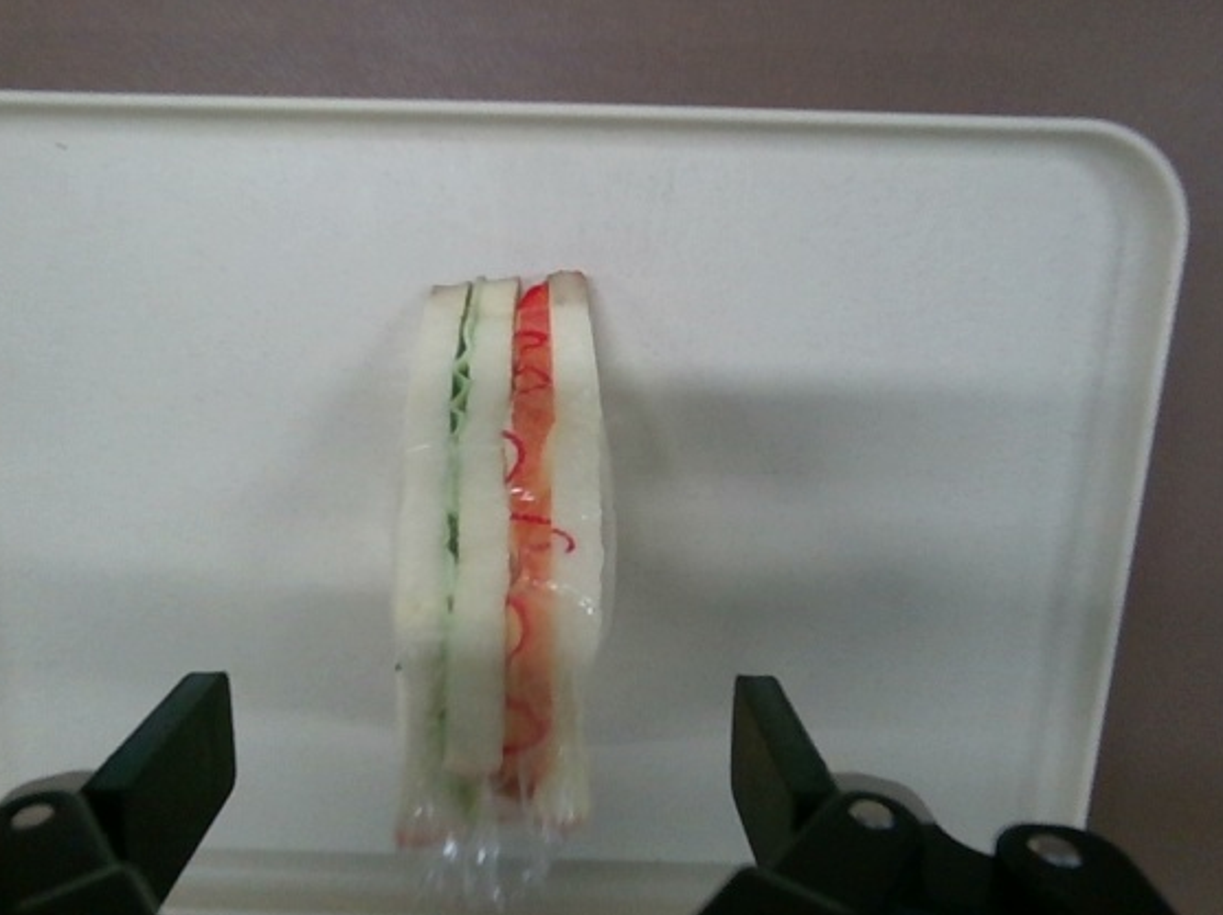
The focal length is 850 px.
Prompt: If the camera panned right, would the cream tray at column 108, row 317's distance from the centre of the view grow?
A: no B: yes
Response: B: yes

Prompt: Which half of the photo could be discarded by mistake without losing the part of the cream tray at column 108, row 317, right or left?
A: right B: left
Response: A: right

